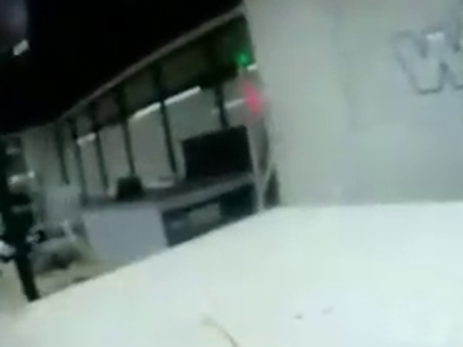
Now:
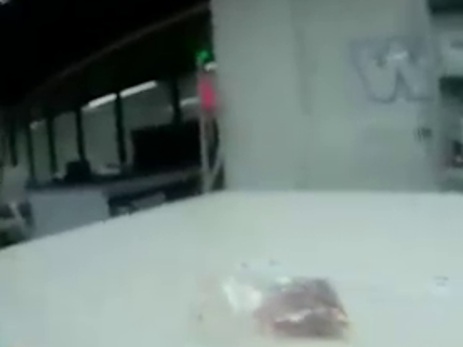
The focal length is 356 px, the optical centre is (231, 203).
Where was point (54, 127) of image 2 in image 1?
[102, 141]
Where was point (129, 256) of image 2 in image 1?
[181, 302]
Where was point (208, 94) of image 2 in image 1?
[252, 99]
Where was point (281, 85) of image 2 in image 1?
[325, 85]
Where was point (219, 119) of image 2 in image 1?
[266, 125]
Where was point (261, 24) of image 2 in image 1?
[298, 23]
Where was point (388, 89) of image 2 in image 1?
[433, 80]
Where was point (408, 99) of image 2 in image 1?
[454, 88]
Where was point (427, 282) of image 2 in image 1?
out of view
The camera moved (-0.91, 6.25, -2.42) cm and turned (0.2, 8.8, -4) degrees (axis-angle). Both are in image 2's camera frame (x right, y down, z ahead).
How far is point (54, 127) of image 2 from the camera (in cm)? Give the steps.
In image 1: (102, 141)
Lens distortion: too large to triangulate
Depth by eye ≈ 448.1 cm
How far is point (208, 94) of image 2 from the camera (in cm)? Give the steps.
In image 1: (252, 99)
Lens distortion: small
Without the rotation = (252, 99) rotated by (-0.2, -8.8, 4) degrees = (204, 100)
Parallax in y = 100 - 94 = 6 px, too small to triangulate
Depth by eye ≈ 276.9 cm
